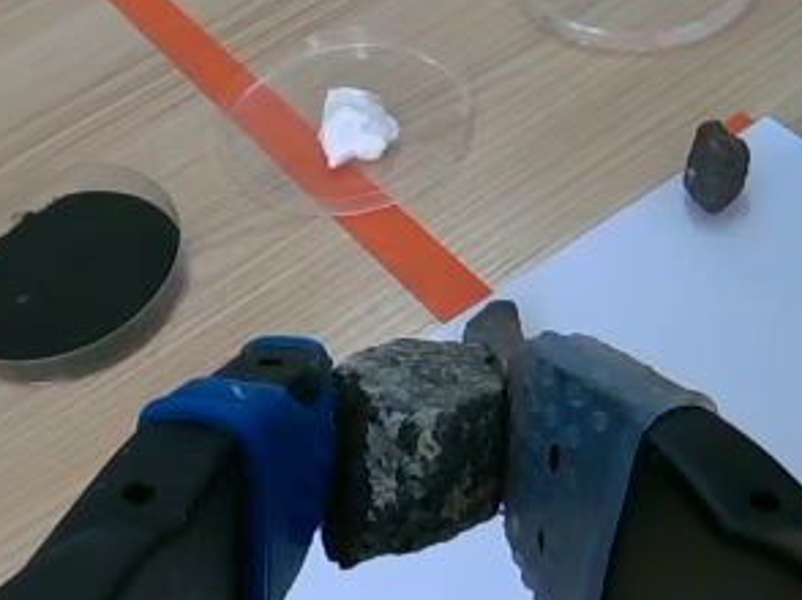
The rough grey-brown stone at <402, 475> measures 2.3 cm across.
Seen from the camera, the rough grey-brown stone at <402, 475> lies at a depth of 13.8 cm.
